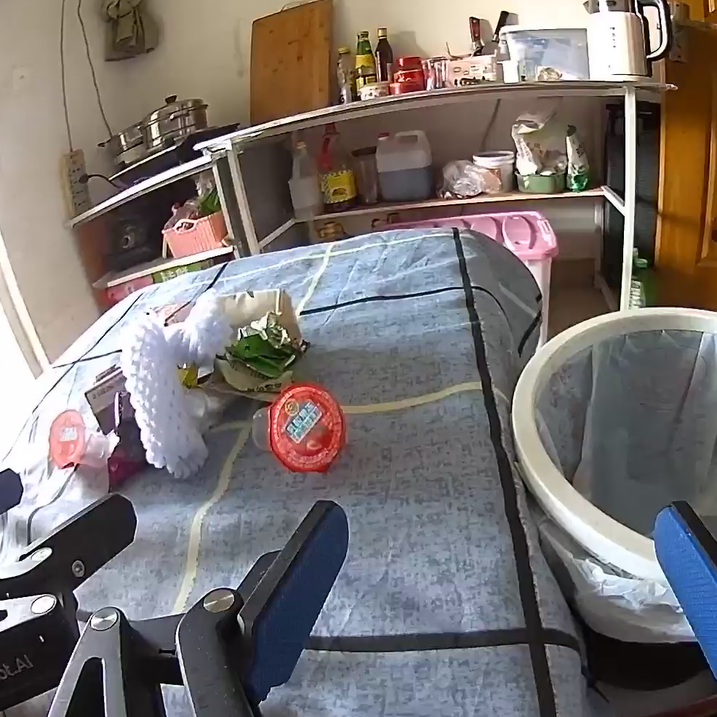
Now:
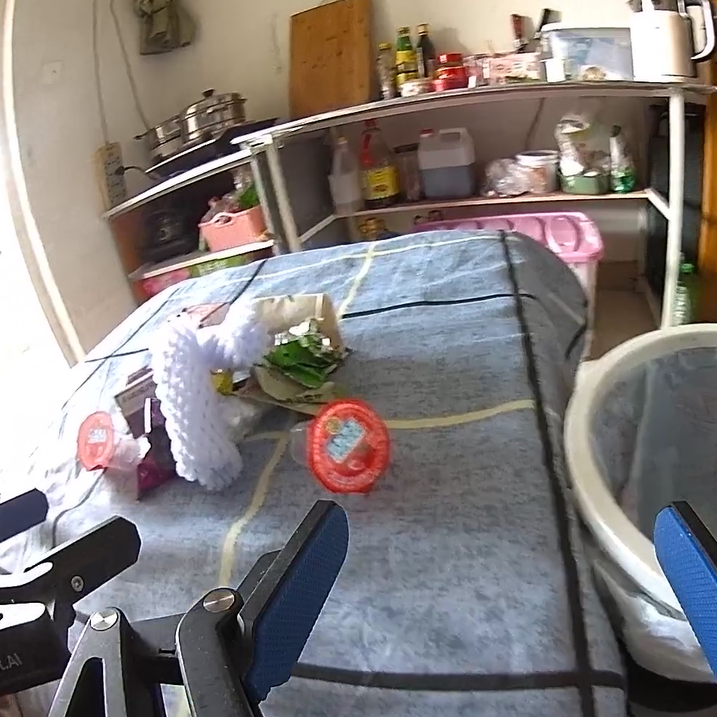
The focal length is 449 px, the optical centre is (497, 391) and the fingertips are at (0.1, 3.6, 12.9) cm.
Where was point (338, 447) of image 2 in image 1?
[296, 428]
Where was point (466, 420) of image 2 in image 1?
[418, 403]
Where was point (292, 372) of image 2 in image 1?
[253, 364]
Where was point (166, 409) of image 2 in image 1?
[135, 401]
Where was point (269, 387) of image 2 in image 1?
[232, 378]
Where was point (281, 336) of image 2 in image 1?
[243, 330]
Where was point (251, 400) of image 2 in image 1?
[215, 392]
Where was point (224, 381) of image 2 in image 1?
[189, 375]
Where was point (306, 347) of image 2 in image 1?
[266, 340]
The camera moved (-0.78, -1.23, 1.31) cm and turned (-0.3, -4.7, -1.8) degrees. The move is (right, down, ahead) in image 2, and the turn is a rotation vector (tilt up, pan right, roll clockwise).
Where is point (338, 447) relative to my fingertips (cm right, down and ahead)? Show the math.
Same point in image 1: (296, 428)
Lens distortion: noticeable, but triangulation still works here
Without the rotation = (296, 428) rotated by (0.3, 4.7, 1.8) degrees = (338, 419)
Shift in y = 419 - 447 = -28 px
Pixels from centre = 419 - 391 = 28 px
Depth = (focal length * move down - pixels from centre * move ahead) / shift = (449 * (-1.23) - 28 * 1.31) / (-28) = (-552.27 - 36.68) / (-28) = -588.95 / (-28) = 21.0 cm
Right of the camera: about -7.8 cm
Down from the camera: about 2.8 cm
From the fingertips = (right, down, depth) - fingertips = (-7.8, 2.8, 21.0) - (0.1, 3.6, 12.9) = (-7.9, -0.8, 8.1) cm
Is that point where the fingertips would close? no
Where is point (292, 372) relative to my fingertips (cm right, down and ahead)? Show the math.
Same point in image 1: (253, 364)
Lens distortion: too large to triangulate
Estimated depth: about 25.8 cm
Right of the camera: about -12.7 cm
Down from the camera: about -1.1 cm
From the fingertips = (right, down, depth) - fingertips = (-12.7, -1.1, 25.8) - (0.1, 3.6, 12.9) = (-12.8, -4.7, 12.9) cm
Is that point where the fingertips would close? no
